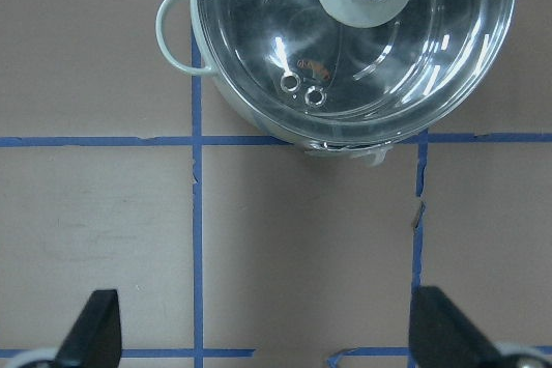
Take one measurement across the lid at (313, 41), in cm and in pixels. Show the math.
Actual size ≈ 22.2 cm
Endpoints: (207, 41), (501, 41)
Size in the image = 501 − 207 = 294 px
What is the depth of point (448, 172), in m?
0.514
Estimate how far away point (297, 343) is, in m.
0.538
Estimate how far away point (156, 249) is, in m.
0.527
